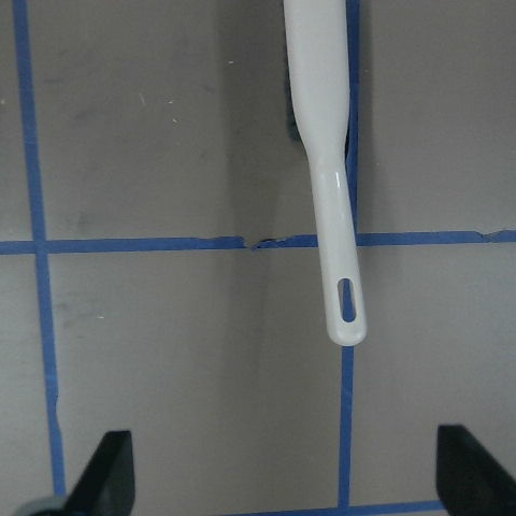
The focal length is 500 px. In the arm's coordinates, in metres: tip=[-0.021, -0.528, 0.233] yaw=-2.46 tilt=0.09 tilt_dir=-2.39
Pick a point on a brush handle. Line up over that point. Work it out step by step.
Brush handle: at (328, 162)
Going straight down, the gripper lands at: (234, 304)
Offset right in the picture ≈ 0.059 m
Offset up in the picture ≈ 0.103 m
Picture right, in the arm's axes = (cos(yaw), sin(yaw)) = (cos(-2.46), sin(-2.46)) = (-0.777, -0.630)
Picture up, in the arm's axes = (-sin(yaw), cos(yaw)) = (0.630, -0.777)
Move = offset right × picture right + offset up × picture up = 0.059 × (-0.777, -0.630) + 0.103 × (0.630, -0.777) = (0.019, -0.117) m
New position = tip + move = (-0.021, -0.528) + (0.019, -0.117) = (-0.002, -0.645) m
Distance to move = √(0.019² + (-0.117)²) = 0.119 m
Lined up before moving (within 0.02 m)? 0.119 ≥ 0.02, so no
